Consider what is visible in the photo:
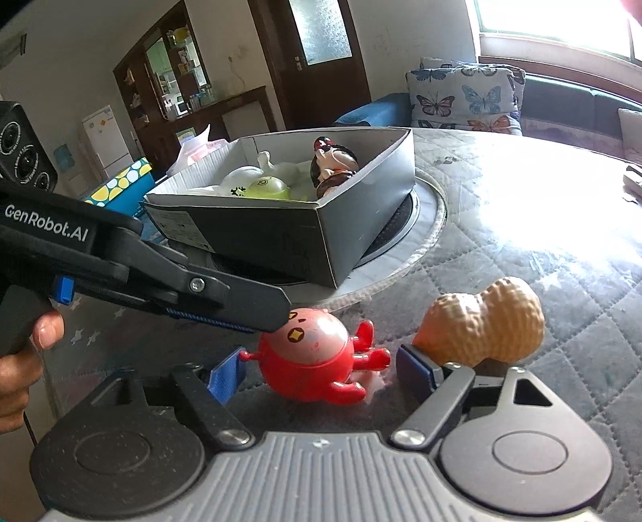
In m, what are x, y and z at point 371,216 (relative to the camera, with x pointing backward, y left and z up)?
(-0.241, -0.043, 0.051)

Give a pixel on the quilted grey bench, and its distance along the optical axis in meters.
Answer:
(542, 225), 0.220 meters

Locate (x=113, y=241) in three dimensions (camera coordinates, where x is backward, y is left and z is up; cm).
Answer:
(-7.1, 5.9, 1.1)

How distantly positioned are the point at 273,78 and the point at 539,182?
8.121 feet

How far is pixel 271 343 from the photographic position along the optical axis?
13.0 cm

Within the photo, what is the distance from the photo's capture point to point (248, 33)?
184.2cm

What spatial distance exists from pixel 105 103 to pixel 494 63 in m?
4.821

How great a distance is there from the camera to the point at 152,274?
84 mm

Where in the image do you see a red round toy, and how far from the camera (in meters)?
[321,357], 0.126 meters

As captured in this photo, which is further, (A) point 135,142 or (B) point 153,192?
(A) point 135,142

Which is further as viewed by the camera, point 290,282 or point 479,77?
point 479,77

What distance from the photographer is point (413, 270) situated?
22.0cm

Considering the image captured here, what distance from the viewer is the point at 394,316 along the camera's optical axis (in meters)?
0.192

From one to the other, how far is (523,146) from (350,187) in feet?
1.243

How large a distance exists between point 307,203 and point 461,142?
370 millimetres

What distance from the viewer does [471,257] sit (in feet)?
0.701

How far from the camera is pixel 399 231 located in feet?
0.882

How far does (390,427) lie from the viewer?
137 millimetres

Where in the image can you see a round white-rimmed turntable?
[431, 209]

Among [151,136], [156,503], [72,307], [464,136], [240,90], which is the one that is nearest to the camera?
[156,503]
